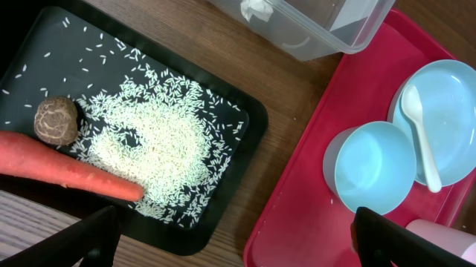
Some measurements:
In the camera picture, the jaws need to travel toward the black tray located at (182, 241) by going down.
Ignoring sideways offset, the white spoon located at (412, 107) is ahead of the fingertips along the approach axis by 9.8 in.
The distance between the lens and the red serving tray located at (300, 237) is 13.0 in.
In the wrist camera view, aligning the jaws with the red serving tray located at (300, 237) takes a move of 3.3 in right and 7.9 in down.
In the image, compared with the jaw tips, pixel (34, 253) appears lower.
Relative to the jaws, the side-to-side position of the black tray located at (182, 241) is 2.6 in left.
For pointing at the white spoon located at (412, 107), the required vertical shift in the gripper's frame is down.
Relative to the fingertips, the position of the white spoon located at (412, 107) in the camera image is higher.
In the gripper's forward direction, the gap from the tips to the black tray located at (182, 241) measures 5.1 in.
